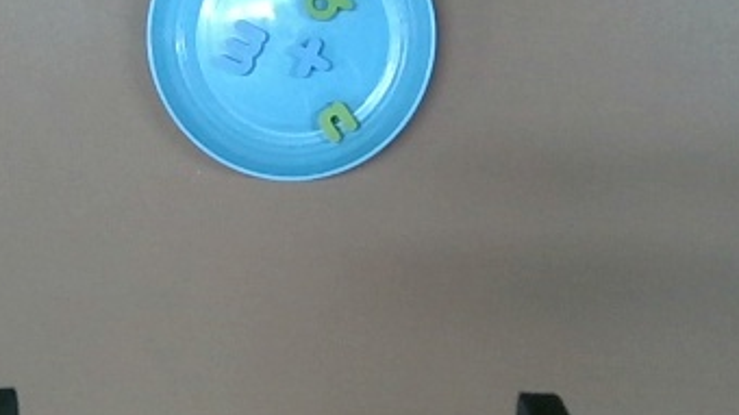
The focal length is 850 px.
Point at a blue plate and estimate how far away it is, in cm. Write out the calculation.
Location: (292, 14)
Endpoints: (148, 35), (435, 35)
Size in pixels = 435 - 148 = 287 px
Real size ~ 19.9 cm
Depth = focal length * real size / size in pixels = 850 * 19.9 / 287 = 58.9 cm
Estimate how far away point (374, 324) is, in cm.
62.4
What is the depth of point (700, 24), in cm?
60.5
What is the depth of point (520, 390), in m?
0.628
